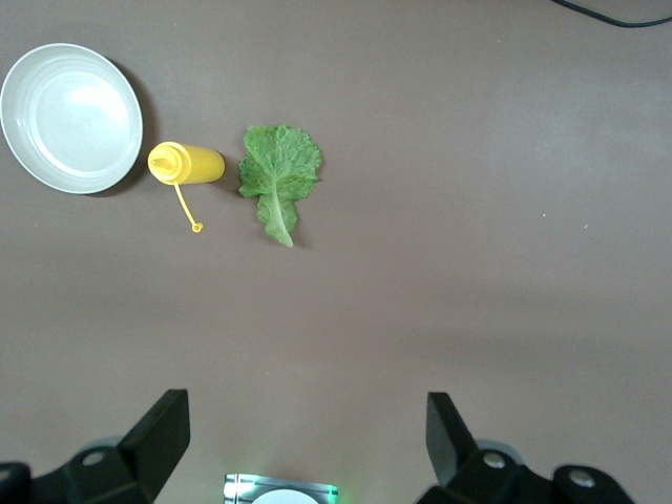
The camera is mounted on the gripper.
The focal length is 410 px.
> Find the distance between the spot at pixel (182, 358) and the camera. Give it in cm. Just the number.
65.7
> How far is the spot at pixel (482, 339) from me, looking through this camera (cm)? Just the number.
63.5
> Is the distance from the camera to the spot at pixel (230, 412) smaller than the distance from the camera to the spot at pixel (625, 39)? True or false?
false
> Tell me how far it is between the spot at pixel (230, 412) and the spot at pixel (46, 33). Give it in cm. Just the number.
62.5
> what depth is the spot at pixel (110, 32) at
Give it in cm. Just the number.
55.9
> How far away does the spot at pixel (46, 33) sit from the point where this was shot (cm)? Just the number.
56.2
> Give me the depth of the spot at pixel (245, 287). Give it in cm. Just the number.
63.0
